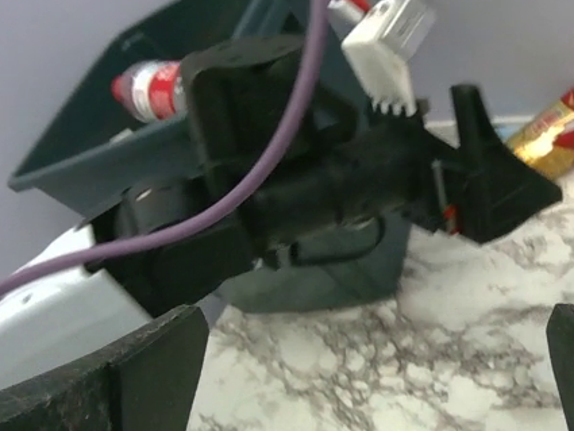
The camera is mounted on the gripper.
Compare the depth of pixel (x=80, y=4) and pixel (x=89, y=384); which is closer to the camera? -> The nearer one is pixel (x=89, y=384).
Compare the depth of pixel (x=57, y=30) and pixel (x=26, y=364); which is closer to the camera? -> The nearer one is pixel (x=26, y=364).
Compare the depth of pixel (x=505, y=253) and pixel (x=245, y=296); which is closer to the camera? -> The nearer one is pixel (x=505, y=253).
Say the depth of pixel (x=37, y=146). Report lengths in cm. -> It's 71.1 cm away.
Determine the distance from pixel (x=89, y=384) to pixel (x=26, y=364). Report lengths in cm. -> Roughly 26.8 cm.
